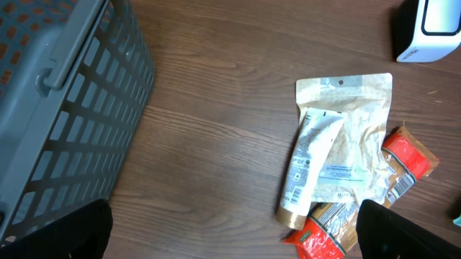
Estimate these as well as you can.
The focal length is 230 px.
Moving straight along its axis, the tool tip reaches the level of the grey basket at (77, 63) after 12 cm.
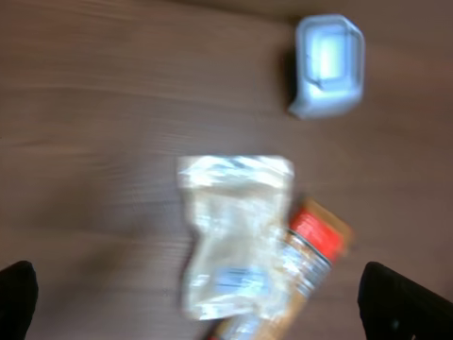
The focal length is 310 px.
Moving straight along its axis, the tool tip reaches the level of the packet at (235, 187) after 30 cm.
